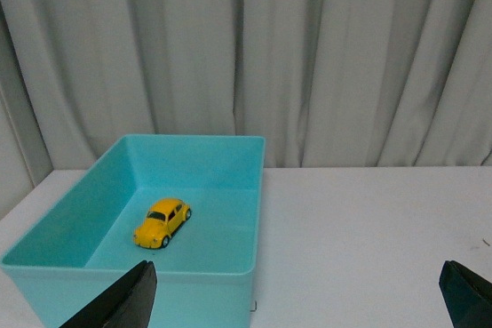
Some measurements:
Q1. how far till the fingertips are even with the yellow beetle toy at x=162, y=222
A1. 30.6 centimeters

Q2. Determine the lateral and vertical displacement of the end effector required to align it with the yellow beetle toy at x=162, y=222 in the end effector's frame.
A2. left 13.9 centimeters / down 20.3 centimeters

